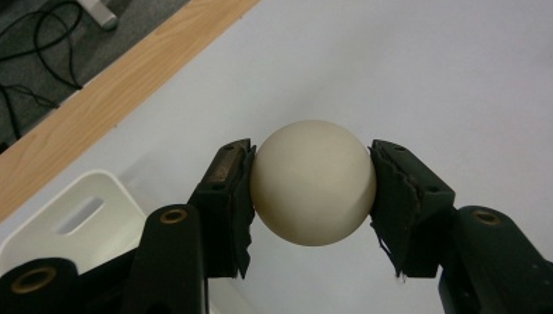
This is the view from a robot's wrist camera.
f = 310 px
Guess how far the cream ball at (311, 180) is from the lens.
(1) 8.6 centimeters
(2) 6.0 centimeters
1

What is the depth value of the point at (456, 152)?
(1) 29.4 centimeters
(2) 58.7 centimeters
1

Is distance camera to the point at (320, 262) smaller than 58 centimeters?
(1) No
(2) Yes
2

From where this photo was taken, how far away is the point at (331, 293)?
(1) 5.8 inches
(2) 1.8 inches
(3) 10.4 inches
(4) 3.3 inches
3

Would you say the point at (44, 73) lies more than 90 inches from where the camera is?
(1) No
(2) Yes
1

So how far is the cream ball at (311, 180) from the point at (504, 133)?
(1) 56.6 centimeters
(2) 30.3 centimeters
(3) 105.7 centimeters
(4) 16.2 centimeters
2

